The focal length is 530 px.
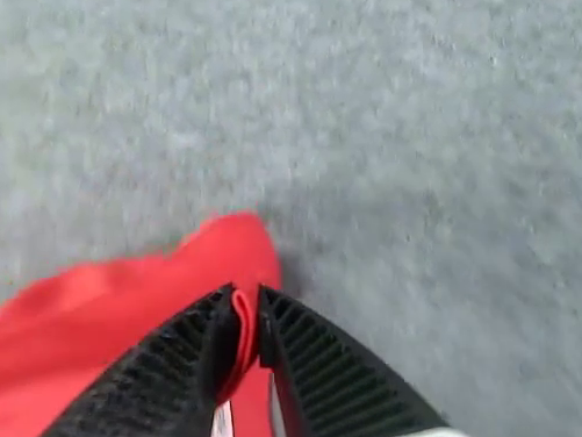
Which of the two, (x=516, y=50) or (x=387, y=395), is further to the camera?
(x=516, y=50)

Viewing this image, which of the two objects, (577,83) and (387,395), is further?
(577,83)

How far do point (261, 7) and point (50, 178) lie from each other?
0.137 meters

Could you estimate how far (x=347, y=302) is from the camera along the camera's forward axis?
0.810ft

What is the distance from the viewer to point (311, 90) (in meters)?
0.264

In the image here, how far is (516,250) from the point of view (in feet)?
0.833

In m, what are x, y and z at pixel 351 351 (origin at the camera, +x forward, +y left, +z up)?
(0.103, -0.012, -0.026)

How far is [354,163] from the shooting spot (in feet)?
0.847

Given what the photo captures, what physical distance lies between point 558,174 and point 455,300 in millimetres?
81

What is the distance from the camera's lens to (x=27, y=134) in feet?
0.853

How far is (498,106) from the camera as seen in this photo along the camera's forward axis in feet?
0.871

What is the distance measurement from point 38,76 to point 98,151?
0.053 m

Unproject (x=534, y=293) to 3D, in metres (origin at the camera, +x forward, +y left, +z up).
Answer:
(0.251, -0.115, -0.035)

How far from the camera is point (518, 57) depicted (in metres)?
0.270

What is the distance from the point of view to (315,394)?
9.2 centimetres

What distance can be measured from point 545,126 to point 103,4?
0.774ft

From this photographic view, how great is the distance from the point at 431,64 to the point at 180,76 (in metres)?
0.127

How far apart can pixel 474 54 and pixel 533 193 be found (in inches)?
3.00

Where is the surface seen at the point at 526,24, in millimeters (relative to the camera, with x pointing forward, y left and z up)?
(272, -121, 100)

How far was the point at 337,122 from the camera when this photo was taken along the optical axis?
262mm

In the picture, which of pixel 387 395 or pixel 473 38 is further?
pixel 473 38
